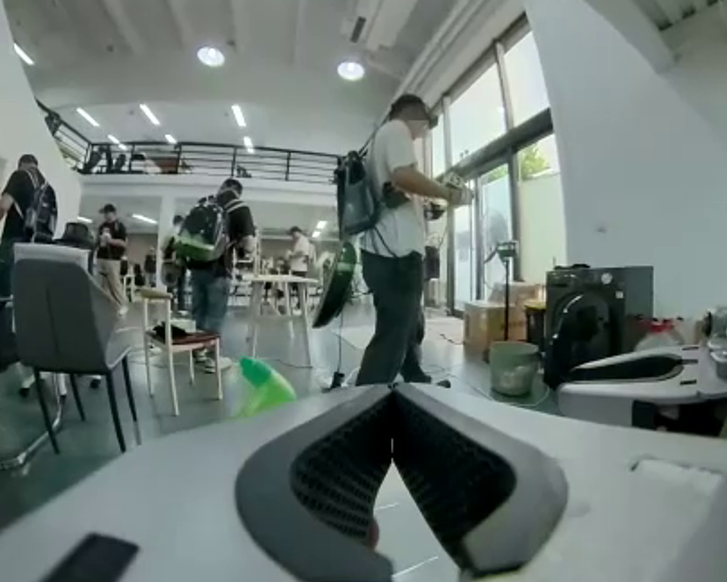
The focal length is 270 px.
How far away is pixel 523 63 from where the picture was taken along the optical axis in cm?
243.2

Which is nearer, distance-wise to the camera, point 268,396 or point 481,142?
point 268,396

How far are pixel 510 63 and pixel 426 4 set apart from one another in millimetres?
1853

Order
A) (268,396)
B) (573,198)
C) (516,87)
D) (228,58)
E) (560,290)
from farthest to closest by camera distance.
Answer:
1. (228,58)
2. (516,87)
3. (573,198)
4. (560,290)
5. (268,396)

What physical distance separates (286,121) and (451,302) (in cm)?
590.7

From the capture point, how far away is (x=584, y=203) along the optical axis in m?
1.87

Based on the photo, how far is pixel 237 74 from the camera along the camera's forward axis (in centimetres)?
455.6

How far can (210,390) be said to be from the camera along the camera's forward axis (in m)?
1.73

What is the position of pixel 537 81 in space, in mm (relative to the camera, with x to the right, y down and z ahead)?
(2106, -2519, 2294)

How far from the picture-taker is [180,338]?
139.4 centimetres

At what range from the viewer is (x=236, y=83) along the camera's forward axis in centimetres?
478.8

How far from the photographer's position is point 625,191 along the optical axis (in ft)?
4.85

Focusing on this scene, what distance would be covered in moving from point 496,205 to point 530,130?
115.4cm

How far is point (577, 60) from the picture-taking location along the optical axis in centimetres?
151.9

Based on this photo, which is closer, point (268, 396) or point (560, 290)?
point (268, 396)

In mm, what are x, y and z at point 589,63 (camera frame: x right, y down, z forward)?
(2030, -2006, 1416)

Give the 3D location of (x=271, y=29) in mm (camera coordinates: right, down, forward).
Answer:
(-1881, -4732, 3580)

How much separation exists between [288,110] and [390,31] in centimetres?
334.7

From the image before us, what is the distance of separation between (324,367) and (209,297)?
3.556 ft

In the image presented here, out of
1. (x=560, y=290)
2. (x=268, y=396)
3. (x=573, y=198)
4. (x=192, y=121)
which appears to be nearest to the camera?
(x=268, y=396)

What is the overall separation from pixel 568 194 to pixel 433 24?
4.02 meters

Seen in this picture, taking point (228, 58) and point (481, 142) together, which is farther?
point (228, 58)

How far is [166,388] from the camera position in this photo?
165.3 centimetres
